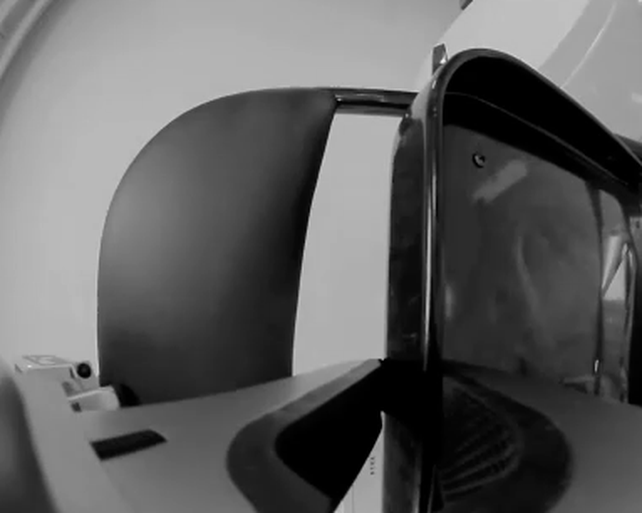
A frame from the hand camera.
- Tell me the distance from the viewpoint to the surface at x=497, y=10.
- I'd estimate 31.4 cm.
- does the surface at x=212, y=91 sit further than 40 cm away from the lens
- yes
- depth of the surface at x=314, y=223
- 81.8 cm, roughly.
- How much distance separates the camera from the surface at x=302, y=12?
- It's roughly 87.5 cm from the lens.
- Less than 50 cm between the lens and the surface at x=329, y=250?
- no
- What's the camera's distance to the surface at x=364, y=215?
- Roughly 82.4 cm.
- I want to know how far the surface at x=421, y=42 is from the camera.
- 87.4 cm from the camera.
